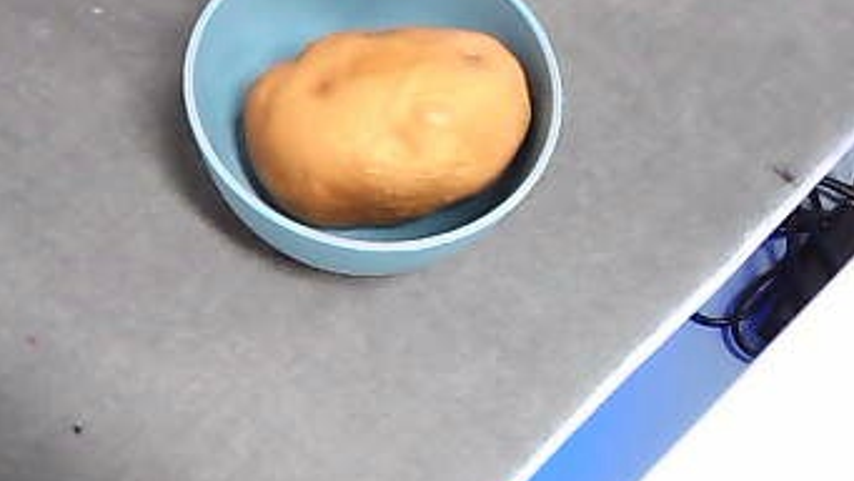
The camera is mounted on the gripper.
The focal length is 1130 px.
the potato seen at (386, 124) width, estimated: 6.2 centimeters.
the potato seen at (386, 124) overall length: 9.2 centimeters.
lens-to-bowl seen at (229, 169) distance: 38.3 centimeters.
